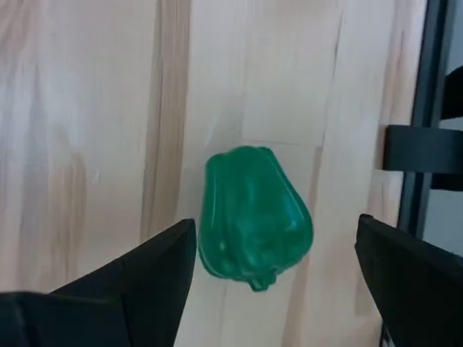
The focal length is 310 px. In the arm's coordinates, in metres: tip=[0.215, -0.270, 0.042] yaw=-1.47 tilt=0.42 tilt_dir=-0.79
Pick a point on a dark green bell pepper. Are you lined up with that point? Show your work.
Dark green bell pepper: at (255, 230)
Spot straight below the gripper: (267, 227)
Error right in the picture ≈ -0.004 m
Error up in the picture ≈ -0.002 m
Picture right, in the arm's axes = (cos(yaw), sin(yaw)) = (cos(-1.47), sin(-1.47)) = (0.101, -0.995)
Picture up, in the arm's axes = (-sin(yaw), cos(yaw)) = (0.995, 0.101)
Move = error right × picture right + error up × picture up = -0.004 × (0.101, -0.995) + (-0.002) × (0.995, 0.101) = (-0.002, 0.004) m
New position = tip + move = (0.215, -0.270) + (-0.002, 0.004) = (0.213, -0.266) m
Length of the move = √((-0.002)² + 0.004²) = 0.004 m
Lined up (within 0.02 m)? 0.004 < 0.02, so yes
